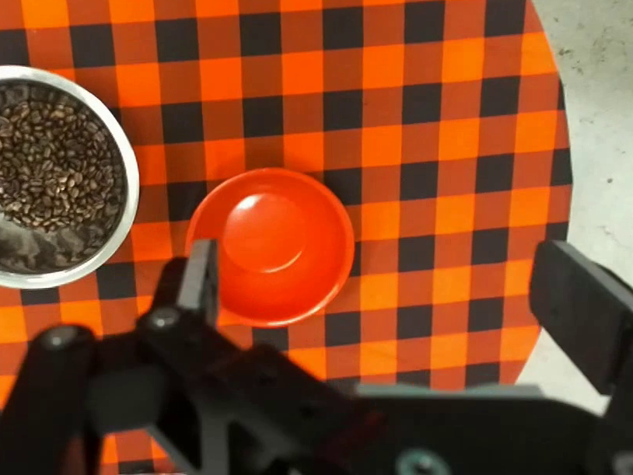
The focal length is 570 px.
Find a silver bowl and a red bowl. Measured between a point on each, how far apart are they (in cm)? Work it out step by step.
Silver bowl: pixel (24, 258), depth ≈ 54.9 cm
Red bowl: pixel (273, 215), depth ≈ 59.0 cm
Gap in the image plane ≈ 24.3 cm
Depth gap = 59.0 − 54.9 = 4.1 cm
Straight-line distance = √(gap in the image plane² + depth gap²) = √(24.3² + 4.1²) = 24.6 cm
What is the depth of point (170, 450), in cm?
11.1
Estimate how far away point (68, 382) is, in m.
0.10
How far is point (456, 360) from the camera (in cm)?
65.0
